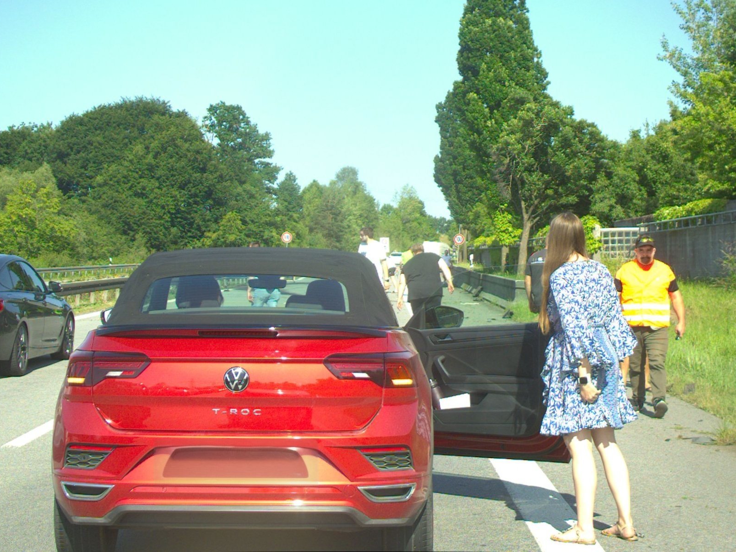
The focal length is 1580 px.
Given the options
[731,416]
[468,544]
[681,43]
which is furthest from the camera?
[681,43]

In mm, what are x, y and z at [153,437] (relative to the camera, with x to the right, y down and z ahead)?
(-936, 701, 6869)

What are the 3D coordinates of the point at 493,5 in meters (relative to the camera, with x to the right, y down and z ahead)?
(5.13, -11.02, 64.56)

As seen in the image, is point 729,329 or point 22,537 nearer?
point 22,537

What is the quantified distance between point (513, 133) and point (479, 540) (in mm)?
55887

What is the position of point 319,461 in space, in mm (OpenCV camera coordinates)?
(-211, 800, 6850)

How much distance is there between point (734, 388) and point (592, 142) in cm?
3644

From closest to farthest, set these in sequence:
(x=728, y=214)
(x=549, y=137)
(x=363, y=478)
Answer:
(x=363, y=478) < (x=728, y=214) < (x=549, y=137)

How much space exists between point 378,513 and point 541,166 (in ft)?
158

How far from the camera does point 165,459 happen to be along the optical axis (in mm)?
6819

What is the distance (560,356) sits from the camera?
8.19m

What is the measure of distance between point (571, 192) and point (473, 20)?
37.5 feet

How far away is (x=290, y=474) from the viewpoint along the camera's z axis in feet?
22.5

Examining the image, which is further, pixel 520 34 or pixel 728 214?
pixel 520 34

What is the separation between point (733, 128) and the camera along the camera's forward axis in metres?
40.8

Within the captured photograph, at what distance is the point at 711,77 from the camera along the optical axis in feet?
142

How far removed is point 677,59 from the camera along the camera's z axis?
43.8m

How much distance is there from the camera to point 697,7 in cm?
4374

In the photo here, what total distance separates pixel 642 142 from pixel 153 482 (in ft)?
173

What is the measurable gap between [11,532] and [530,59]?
56784 mm

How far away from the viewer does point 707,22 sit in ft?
143

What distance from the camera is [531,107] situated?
182 feet
